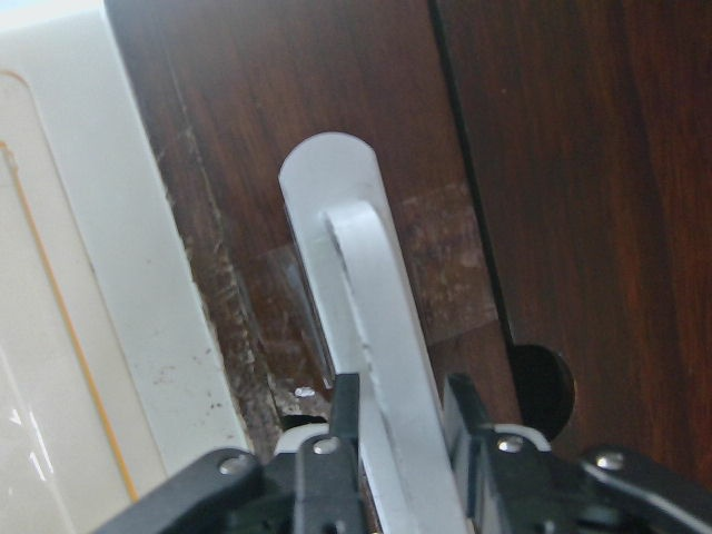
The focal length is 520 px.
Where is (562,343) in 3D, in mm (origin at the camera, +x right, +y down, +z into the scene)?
(68, 27, 178)

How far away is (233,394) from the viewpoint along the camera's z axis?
6.29 inches

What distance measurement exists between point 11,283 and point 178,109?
0.071 m

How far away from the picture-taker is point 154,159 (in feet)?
0.497

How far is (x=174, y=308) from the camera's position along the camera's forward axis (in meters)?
0.160

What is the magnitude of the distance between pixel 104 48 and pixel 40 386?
0.334ft

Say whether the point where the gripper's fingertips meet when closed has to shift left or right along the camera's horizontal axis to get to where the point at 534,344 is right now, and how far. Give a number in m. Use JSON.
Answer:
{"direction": "right", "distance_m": 0.046}

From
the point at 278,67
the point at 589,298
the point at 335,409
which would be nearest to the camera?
the point at 335,409

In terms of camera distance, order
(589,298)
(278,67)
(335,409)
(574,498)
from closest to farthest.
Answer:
(574,498), (335,409), (278,67), (589,298)

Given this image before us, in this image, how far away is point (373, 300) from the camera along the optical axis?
0.138 m

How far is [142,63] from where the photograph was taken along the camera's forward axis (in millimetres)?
146

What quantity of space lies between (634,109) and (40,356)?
0.204 m

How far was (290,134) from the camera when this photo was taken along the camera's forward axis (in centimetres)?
15.3

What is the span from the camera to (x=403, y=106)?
0.519 feet

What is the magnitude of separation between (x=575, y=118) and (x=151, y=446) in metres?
0.172

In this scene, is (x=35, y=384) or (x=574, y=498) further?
(x=35, y=384)

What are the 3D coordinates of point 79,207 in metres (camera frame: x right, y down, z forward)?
(-0.084, -0.017, 0.152)

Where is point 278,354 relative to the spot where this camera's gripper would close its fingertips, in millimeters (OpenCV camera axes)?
(-38, -11, 1)

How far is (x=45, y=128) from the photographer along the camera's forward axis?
148mm

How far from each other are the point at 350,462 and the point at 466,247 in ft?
0.283

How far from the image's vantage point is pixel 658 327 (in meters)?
0.184

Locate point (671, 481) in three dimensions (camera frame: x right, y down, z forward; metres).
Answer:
(0.056, 0.040, 0.096)

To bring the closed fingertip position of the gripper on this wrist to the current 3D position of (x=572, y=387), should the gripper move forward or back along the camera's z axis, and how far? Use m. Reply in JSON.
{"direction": "forward", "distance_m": 0.023}

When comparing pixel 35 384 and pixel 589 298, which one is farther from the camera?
pixel 589 298

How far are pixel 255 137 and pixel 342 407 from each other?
0.264 feet

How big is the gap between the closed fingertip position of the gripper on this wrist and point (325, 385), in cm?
2.4

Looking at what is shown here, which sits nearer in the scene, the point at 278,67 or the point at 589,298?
the point at 278,67
